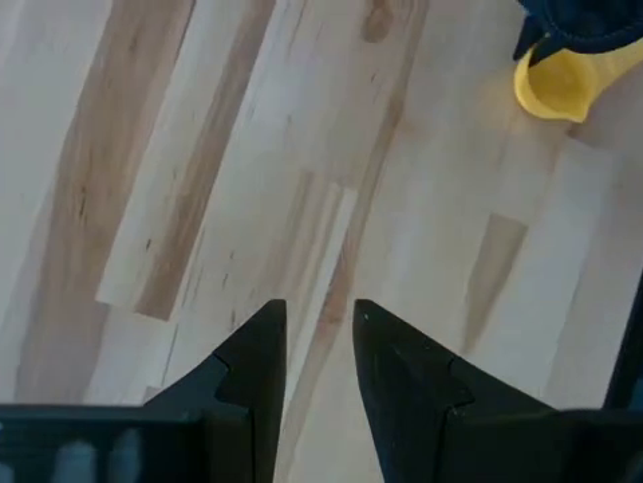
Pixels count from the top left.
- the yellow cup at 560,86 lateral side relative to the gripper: right
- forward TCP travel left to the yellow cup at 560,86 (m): 0.21
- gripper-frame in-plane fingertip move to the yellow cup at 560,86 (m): right 0.17, up 0.06
